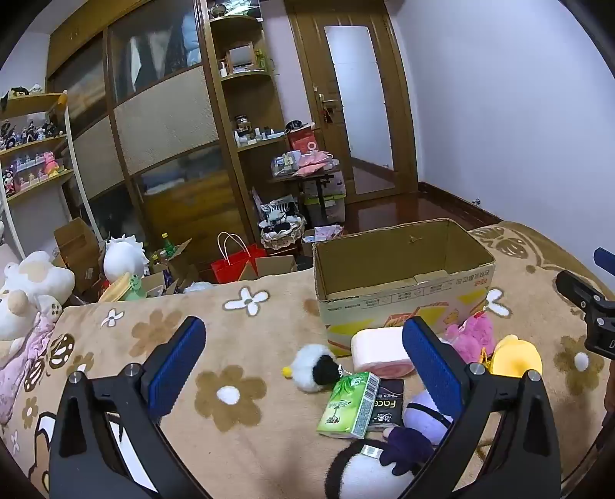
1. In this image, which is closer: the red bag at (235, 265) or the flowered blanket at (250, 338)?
flowered blanket
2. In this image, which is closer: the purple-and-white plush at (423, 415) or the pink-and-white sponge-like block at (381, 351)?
purple-and-white plush
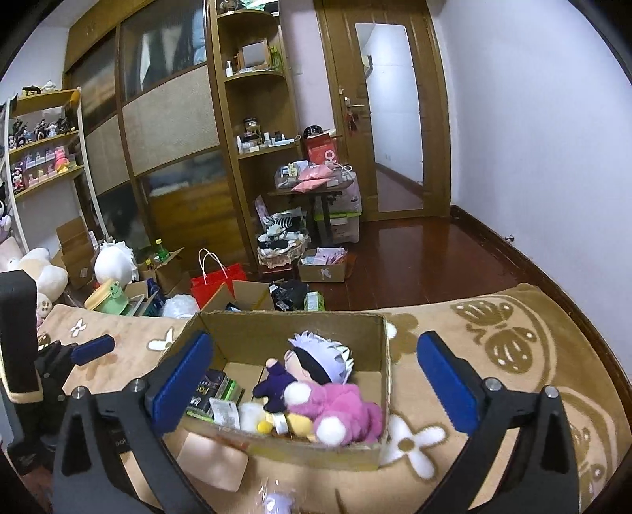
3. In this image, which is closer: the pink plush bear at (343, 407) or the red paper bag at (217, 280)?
pink plush bear
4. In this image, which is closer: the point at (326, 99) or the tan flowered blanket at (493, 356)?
tan flowered blanket at (493, 356)
